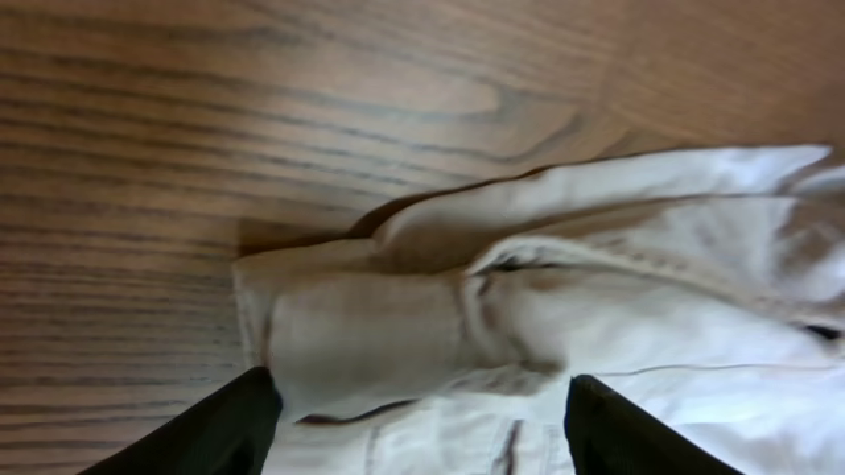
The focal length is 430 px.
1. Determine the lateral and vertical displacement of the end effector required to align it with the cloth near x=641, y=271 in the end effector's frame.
right by 0.093 metres, then down by 0.021 metres
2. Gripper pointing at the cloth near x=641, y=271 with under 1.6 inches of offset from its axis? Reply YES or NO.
NO
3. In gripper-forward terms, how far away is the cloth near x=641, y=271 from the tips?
~0.087 metres
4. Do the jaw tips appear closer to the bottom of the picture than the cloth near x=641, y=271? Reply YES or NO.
YES
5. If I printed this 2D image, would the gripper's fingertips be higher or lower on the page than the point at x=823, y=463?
higher
